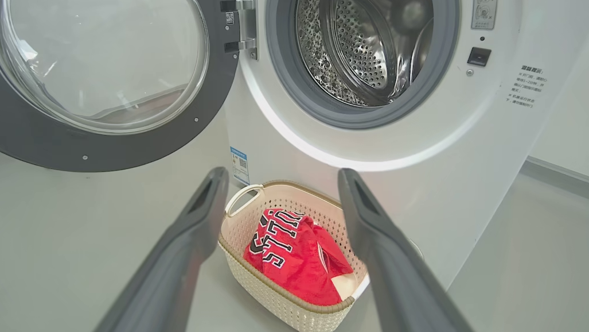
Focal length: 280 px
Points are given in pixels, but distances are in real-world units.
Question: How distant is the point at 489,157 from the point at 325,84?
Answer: 36.9 centimetres.

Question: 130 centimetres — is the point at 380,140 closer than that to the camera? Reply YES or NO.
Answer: YES.

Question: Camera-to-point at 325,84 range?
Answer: 65.9 centimetres.

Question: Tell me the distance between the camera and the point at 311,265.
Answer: 54.3 centimetres.

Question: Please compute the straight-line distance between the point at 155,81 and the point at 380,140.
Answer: 40.6 centimetres.

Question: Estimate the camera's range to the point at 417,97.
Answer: 44.4 centimetres.

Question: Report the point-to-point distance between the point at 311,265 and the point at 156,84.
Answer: 43.4 centimetres.

